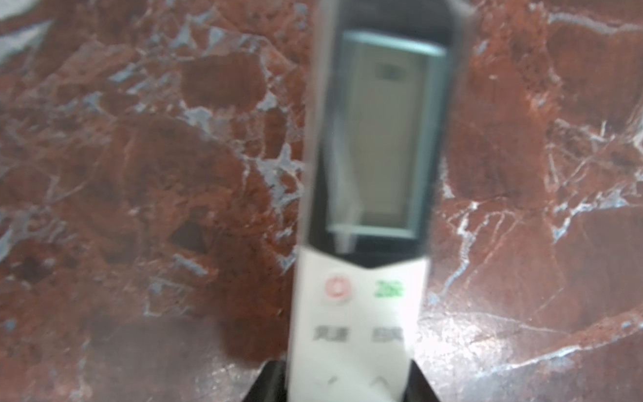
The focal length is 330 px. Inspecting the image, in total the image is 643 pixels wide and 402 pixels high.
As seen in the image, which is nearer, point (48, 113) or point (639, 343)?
point (48, 113)

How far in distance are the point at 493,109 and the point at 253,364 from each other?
102mm

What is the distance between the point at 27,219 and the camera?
0.286 feet

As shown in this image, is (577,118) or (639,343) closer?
(577,118)

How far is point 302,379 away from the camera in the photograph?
0.075 m

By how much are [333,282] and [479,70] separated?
69 millimetres

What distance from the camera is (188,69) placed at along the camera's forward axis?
0.272 ft

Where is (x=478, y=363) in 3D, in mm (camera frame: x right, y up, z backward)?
(55, -53, -113)

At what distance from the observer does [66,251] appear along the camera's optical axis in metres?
0.090

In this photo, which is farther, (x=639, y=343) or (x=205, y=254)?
(x=639, y=343)

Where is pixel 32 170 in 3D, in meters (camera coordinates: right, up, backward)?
(-0.070, 0.007, -0.085)

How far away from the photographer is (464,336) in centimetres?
11.0

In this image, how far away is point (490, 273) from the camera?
106mm

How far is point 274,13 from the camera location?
82 millimetres

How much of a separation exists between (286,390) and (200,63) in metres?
0.081

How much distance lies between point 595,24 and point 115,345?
0.164 m

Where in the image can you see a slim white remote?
(377, 129)

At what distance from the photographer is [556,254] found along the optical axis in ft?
0.350
